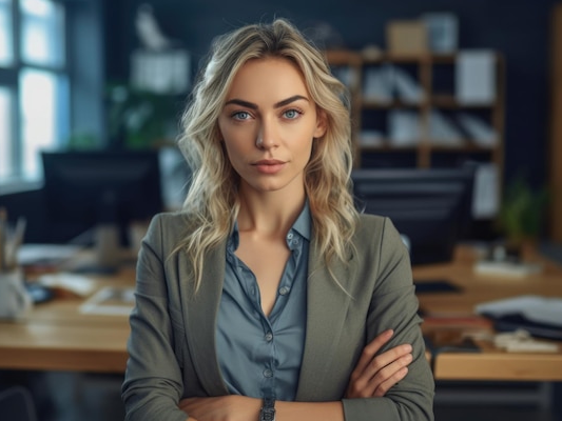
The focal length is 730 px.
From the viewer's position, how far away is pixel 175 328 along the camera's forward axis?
1345mm

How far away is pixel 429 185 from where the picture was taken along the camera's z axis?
2.31 meters

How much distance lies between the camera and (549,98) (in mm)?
7496

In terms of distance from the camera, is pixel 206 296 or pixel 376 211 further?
pixel 376 211

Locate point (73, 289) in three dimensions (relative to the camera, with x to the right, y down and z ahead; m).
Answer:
(-0.65, 0.25, 2.28)

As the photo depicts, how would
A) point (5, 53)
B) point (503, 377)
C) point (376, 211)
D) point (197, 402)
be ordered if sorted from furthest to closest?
point (5, 53) > point (376, 211) > point (503, 377) > point (197, 402)

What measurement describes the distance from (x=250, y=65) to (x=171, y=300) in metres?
0.45

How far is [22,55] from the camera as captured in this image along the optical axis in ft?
19.5

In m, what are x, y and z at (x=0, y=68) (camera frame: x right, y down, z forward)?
(-2.08, -1.05, 5.39)

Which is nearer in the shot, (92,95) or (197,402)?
(197,402)

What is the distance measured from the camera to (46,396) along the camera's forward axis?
129 inches

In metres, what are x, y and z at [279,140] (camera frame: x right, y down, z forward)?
(0.00, -0.13, 1.31)

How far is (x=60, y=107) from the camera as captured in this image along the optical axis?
6.81m

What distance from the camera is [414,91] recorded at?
688 cm

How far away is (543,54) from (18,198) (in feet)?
17.2

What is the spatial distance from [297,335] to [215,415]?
0.67 feet

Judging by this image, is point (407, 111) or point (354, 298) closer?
point (354, 298)

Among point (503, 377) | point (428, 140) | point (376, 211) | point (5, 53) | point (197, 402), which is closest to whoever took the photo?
point (197, 402)

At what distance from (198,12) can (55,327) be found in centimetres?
600

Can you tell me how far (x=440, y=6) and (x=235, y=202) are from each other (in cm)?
647

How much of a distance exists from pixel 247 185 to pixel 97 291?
44.3 inches

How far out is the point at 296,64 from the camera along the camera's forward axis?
1333 millimetres

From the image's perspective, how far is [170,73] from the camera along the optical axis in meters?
6.99
